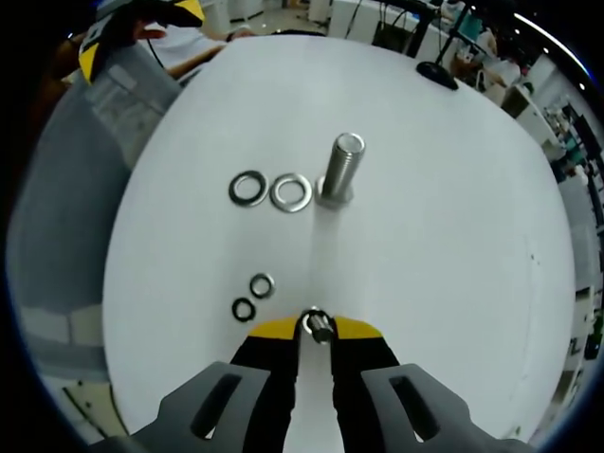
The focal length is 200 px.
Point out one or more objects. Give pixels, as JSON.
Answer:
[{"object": "small bolt", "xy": [319, 326]}]

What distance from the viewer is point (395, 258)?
0.149 m

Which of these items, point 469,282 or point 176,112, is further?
point 176,112

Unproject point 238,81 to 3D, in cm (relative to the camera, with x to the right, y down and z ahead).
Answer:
(-9.4, -21.3, 22.7)

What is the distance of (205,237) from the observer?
0.151m

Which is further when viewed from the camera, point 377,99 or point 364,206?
point 377,99

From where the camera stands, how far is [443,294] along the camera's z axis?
0.457 ft

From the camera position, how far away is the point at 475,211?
16.8cm

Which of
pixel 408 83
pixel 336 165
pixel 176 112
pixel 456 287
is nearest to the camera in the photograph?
pixel 336 165

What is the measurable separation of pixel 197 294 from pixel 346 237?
126 mm

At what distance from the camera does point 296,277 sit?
143mm

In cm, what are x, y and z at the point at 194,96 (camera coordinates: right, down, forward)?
(-15.9, -19.1, 21.8)

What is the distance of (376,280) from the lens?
143 mm

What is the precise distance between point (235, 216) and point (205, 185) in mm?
47

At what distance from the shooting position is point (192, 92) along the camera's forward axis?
0.223 m

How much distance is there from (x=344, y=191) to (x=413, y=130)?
15.4 cm

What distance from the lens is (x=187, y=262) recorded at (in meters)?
0.144

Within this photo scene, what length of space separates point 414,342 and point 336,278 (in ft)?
0.295
